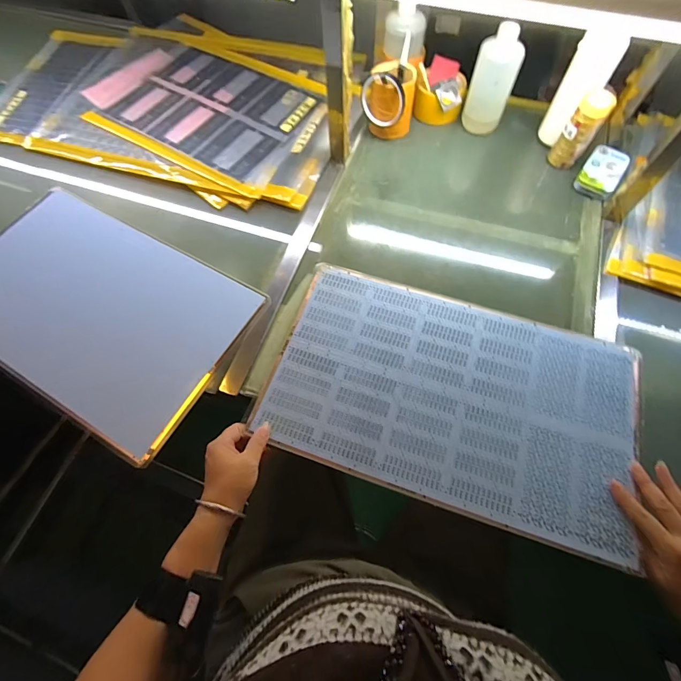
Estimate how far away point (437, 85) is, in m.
0.683
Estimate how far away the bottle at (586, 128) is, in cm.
64.2
